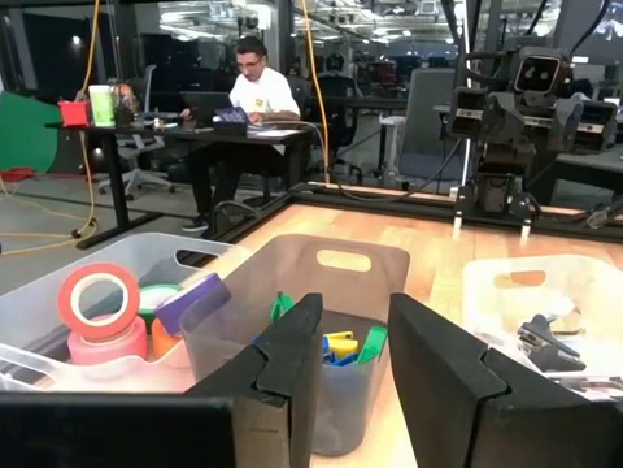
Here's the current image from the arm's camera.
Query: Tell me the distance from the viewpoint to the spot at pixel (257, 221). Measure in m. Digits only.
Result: 0.70
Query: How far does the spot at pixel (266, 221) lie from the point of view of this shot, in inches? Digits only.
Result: 29
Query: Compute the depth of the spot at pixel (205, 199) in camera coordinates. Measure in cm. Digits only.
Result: 299
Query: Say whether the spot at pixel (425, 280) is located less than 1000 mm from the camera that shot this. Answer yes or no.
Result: yes
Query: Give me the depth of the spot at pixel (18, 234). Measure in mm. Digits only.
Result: 2999
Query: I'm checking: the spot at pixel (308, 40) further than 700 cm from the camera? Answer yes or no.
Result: no
